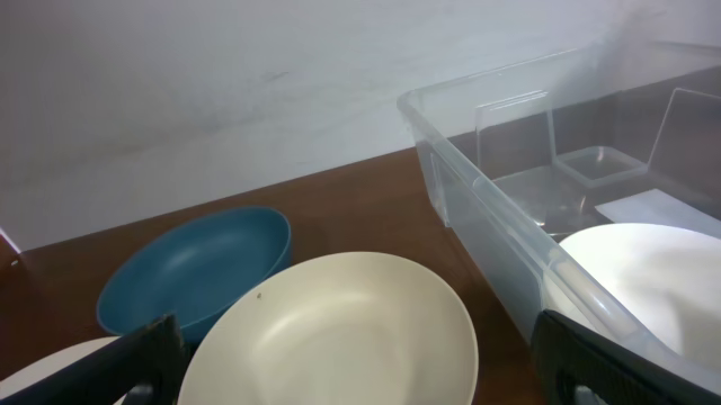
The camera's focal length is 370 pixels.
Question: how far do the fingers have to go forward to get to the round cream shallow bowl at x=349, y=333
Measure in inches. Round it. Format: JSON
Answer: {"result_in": 6}

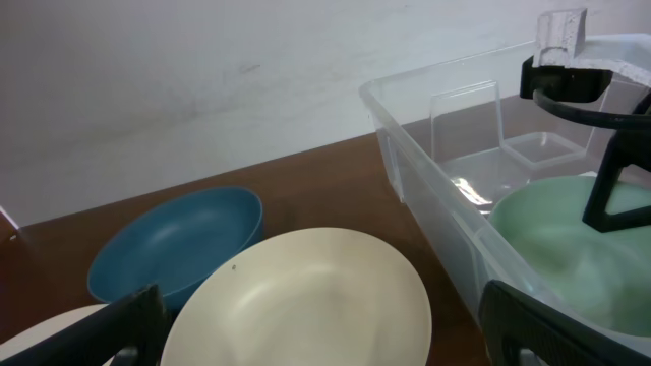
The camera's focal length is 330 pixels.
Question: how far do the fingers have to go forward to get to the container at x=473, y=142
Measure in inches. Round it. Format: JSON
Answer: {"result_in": 15}

